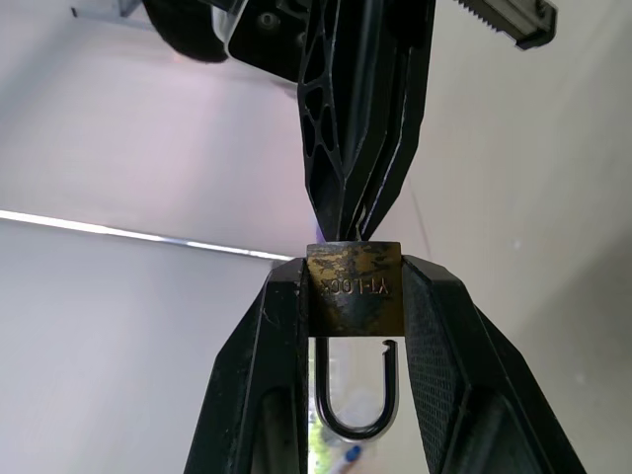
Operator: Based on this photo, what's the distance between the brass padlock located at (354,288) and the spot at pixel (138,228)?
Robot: 107.5 cm.
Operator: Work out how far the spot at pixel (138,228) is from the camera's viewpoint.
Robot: 104.9 cm.
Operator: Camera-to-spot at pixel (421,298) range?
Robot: 7.9 cm.
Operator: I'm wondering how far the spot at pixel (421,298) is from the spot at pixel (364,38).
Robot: 6.2 cm.
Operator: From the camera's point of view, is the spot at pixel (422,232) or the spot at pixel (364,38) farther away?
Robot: The spot at pixel (422,232).
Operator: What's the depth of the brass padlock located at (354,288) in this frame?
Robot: 9.3 cm.
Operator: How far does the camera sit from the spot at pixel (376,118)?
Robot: 9.0 cm.
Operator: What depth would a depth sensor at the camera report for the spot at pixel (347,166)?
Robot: 9.5 cm.
